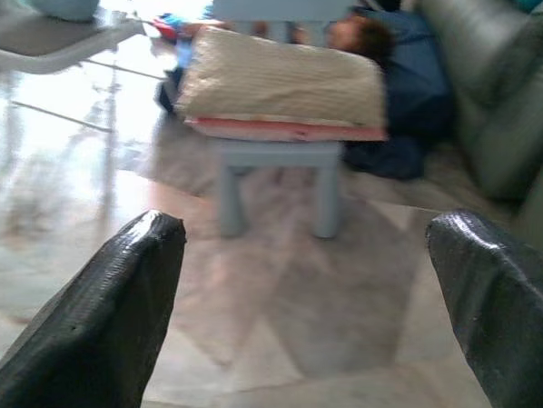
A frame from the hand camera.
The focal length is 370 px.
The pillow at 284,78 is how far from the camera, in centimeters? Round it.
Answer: Approx. 76 centimeters
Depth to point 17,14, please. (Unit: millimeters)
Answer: Approx. 1003 millimeters
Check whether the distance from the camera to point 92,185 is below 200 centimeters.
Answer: Yes
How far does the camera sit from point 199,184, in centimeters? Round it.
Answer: Approx. 110 centimeters
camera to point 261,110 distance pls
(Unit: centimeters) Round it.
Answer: Approx. 74 centimeters
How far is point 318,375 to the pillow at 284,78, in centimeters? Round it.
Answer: Approx. 62 centimeters
